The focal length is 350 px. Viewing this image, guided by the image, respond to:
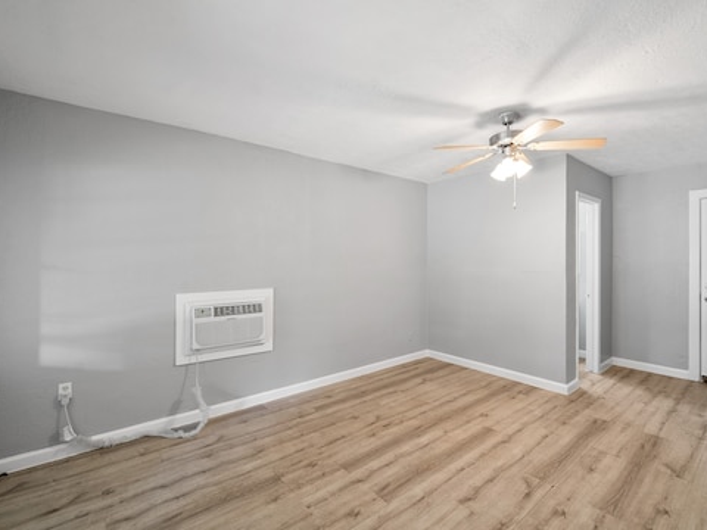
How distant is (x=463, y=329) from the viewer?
4.16m

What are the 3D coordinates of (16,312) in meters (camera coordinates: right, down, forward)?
(-2.03, 0.29, 2.32)

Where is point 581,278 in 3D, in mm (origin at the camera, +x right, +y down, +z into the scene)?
(2877, 176, 4165)

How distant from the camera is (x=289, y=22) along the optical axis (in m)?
1.57

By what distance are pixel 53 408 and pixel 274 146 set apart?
2463mm

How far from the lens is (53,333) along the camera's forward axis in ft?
7.93

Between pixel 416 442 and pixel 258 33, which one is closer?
pixel 258 33

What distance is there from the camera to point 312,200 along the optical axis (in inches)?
139

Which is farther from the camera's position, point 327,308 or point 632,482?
point 327,308

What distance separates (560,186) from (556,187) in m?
0.04

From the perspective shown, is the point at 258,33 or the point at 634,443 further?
the point at 634,443

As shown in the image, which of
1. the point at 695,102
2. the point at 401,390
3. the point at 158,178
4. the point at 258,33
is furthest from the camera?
the point at 401,390

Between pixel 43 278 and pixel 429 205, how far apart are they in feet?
12.5

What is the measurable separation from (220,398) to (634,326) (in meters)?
4.46

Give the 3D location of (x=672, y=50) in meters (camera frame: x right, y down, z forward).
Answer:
(1.54, -1.03, 1.55)

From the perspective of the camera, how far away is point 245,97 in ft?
7.59

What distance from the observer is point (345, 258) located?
3.79m

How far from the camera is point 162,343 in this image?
9.10ft

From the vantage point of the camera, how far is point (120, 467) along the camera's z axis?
2.31 meters

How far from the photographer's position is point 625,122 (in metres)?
2.41

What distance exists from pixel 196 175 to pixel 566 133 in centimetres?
296

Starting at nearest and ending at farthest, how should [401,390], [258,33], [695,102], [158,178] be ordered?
[258,33] → [695,102] → [158,178] → [401,390]

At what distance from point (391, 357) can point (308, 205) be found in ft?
6.74
